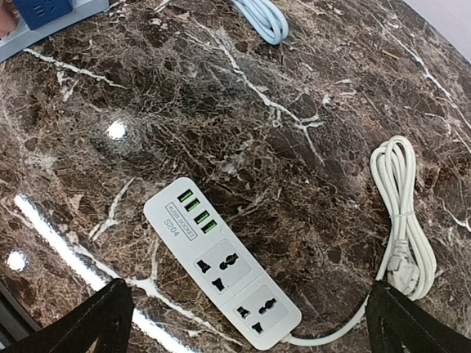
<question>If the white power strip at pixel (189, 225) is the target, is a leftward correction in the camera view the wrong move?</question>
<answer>No</answer>
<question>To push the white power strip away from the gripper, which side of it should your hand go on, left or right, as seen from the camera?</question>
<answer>Right</answer>
